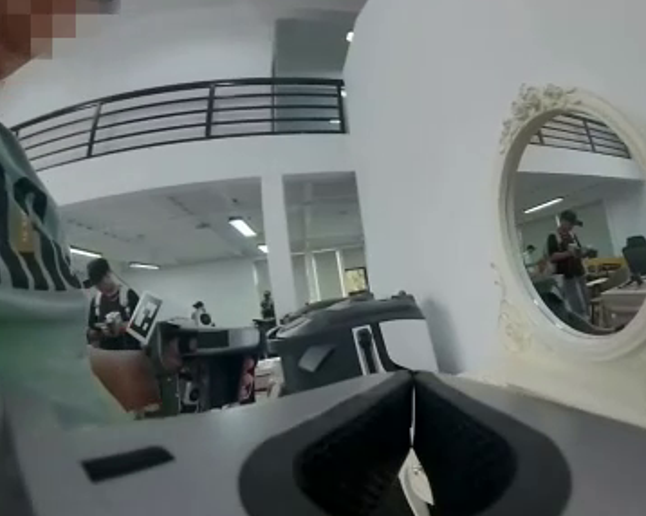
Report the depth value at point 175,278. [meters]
about 6.09 m
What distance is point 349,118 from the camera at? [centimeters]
about 292 cm
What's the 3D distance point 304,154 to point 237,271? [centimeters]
about 397 cm
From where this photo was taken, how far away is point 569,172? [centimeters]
about 45 cm
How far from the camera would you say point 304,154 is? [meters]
about 2.91 m
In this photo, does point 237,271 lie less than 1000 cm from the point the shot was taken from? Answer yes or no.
yes
